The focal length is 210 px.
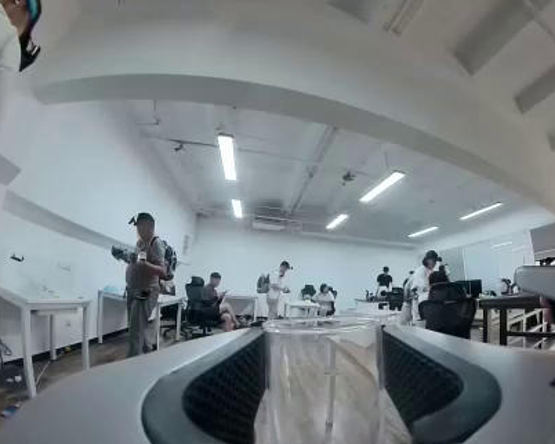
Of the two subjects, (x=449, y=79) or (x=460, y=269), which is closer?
(x=449, y=79)

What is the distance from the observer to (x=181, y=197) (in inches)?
202.37

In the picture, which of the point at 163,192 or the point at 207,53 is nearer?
the point at 207,53

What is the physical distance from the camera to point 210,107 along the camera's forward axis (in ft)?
9.191

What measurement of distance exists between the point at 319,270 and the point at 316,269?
0.096 metres

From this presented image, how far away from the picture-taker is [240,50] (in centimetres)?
110.1

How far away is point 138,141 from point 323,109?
3.083m

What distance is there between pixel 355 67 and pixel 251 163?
3165 mm

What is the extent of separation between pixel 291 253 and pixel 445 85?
218.95 inches

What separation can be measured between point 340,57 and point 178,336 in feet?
14.261

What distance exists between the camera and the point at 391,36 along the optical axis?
4.557ft

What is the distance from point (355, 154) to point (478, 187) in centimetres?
366.2

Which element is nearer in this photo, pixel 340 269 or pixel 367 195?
pixel 367 195

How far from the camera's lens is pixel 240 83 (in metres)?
1.059

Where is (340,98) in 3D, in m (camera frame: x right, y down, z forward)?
(0.346, -0.735, 1.091)

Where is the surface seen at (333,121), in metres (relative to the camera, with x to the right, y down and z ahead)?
(0.342, -0.658, 1.237)

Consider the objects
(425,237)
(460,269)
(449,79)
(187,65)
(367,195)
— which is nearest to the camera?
(187,65)

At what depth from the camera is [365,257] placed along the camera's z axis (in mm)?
6310

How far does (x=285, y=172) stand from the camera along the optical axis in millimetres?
4391

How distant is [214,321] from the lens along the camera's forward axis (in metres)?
3.262

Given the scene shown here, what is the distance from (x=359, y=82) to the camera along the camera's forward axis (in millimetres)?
1151

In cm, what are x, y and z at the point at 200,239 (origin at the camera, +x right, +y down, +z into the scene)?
(-233.4, 53.4, 633.2)

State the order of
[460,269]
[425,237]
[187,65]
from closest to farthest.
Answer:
[187,65] → [460,269] → [425,237]
